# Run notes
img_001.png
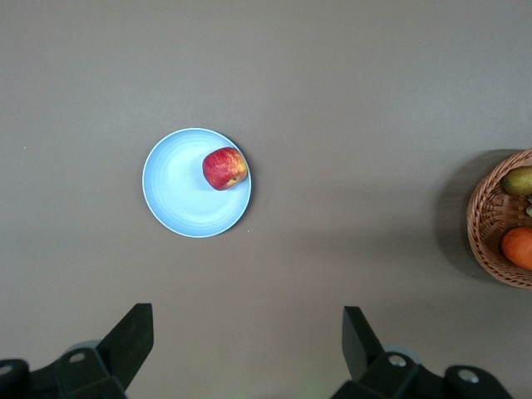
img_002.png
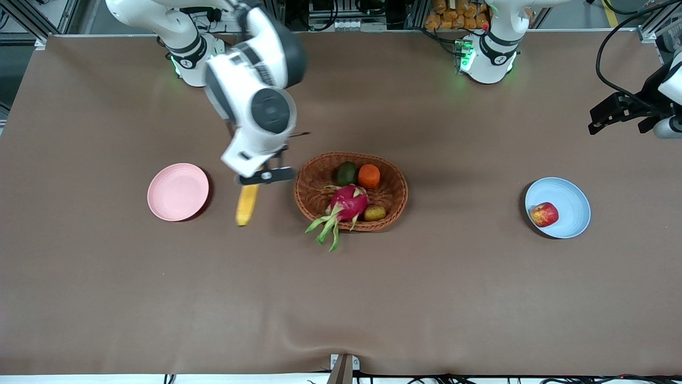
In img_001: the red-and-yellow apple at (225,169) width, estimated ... 7.1 centimetres
